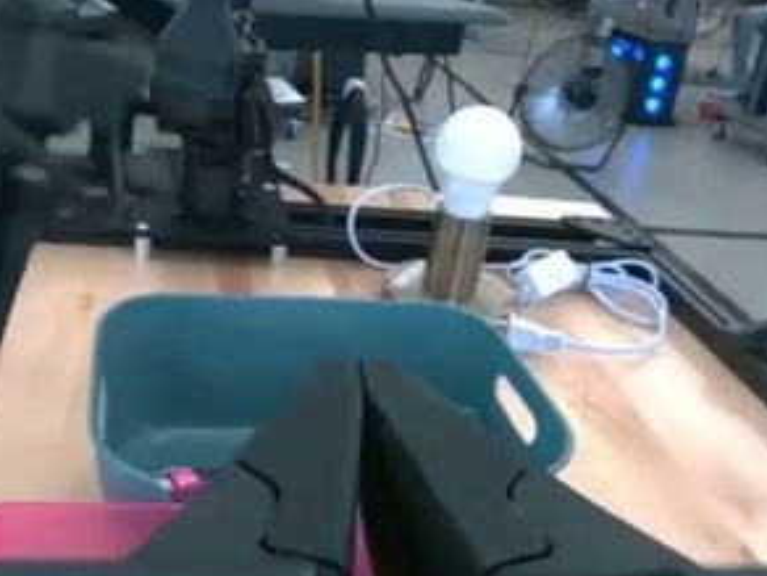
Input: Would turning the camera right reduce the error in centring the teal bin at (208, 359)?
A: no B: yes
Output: A
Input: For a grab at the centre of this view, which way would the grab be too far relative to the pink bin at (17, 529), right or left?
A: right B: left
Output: A
